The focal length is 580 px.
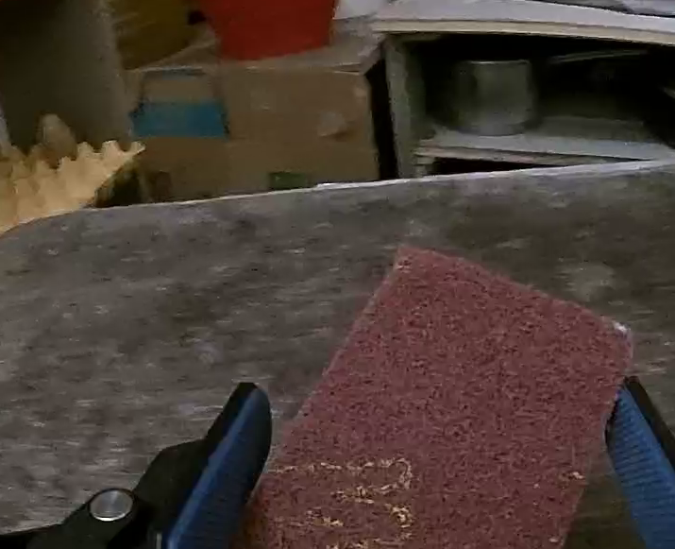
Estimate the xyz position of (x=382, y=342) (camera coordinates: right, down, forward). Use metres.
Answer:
(0.009, 0.014, 0.116)

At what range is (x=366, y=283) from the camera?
13.30 inches

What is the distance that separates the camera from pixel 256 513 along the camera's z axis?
10.0 centimetres

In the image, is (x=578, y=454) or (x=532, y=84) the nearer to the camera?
(x=578, y=454)

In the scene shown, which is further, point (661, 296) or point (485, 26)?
point (485, 26)

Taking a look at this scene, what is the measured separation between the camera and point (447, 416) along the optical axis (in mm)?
105

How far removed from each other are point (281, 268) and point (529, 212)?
0.17 meters

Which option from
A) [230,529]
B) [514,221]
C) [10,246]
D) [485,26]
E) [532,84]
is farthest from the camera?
[532,84]

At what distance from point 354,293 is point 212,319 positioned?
0.272 feet

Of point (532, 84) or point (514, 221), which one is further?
point (532, 84)

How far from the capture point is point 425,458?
0.10m

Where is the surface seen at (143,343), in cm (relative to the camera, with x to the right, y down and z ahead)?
(-11.2, 4.0, 32.2)

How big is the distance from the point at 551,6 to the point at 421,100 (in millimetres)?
238

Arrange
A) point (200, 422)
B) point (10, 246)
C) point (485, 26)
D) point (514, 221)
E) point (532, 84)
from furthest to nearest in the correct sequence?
point (532, 84) > point (485, 26) > point (10, 246) > point (514, 221) > point (200, 422)

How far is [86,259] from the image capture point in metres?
0.40

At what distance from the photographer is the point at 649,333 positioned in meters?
0.27

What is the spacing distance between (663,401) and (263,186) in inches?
23.78

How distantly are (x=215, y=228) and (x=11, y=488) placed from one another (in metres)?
0.22

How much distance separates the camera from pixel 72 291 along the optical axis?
36.8 centimetres

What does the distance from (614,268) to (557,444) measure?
0.25 m

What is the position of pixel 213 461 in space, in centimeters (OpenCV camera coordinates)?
(-2.0, 2.9, 8.8)

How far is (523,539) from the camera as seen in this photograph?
91 millimetres

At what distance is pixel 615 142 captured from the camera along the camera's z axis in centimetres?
79.0
